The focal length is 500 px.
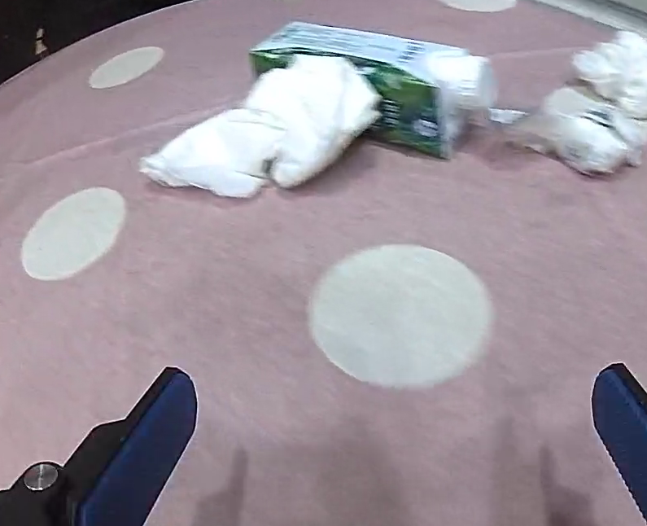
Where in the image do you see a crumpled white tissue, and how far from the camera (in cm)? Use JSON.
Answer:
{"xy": [273, 140], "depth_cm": 23.7}

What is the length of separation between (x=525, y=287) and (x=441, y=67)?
112 millimetres

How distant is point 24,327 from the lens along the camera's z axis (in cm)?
21.5

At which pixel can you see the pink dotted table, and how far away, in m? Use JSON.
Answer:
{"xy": [395, 230], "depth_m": 0.223}

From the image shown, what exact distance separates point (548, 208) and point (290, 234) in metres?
0.122

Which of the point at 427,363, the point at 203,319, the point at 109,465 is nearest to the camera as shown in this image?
the point at 109,465

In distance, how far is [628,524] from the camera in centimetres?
12.5

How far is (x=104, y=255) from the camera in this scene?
0.239m

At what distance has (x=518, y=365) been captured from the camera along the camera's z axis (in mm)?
171

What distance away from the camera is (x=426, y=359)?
180 millimetres

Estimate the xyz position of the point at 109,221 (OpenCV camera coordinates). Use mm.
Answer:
(-117, -21, 256)

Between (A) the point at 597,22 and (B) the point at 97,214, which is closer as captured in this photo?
(B) the point at 97,214

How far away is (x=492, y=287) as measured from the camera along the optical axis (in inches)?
7.70

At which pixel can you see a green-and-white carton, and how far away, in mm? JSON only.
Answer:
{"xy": [395, 87], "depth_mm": 229}

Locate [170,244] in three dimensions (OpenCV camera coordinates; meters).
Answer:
(-0.075, -0.008, 0.237)

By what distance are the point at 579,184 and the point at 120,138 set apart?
0.920 ft

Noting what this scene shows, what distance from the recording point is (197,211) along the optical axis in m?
0.249

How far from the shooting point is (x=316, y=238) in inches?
8.91

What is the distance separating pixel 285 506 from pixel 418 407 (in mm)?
58

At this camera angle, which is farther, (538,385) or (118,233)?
(118,233)
